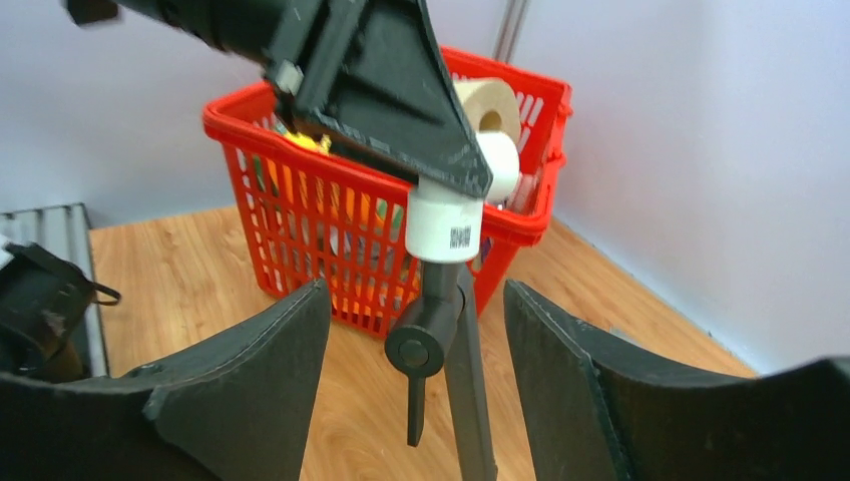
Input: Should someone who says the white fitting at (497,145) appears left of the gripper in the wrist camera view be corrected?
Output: Yes.
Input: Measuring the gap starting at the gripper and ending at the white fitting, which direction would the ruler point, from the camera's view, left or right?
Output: Right.
